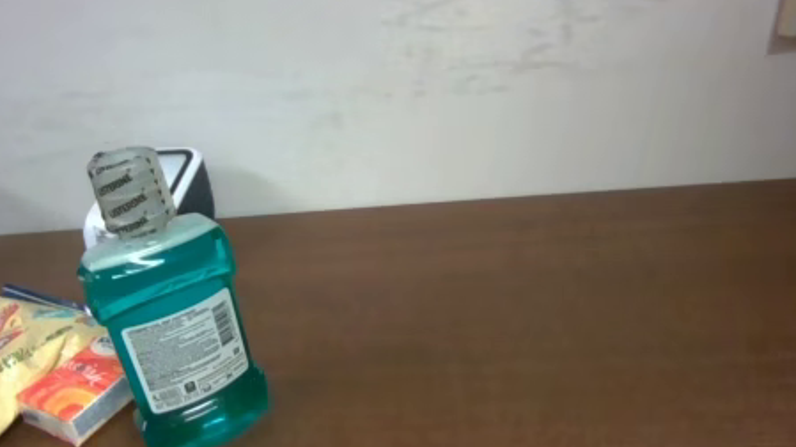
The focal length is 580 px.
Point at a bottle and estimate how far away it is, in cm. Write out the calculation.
Location: (155, 274)
Edges: (101, 323), (233, 270)
Size in the image = √((233 − 101)² + (323 − 270)²) = 142 px
Physical size ≈ 6.9 cm
Distance from the camera = focal length × physical size ÷ size in the image = 580 × 6.9 ÷ 142 = 28.2 cm
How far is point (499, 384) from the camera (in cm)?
36.5
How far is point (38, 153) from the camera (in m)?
0.626
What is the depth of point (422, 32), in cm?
54.3
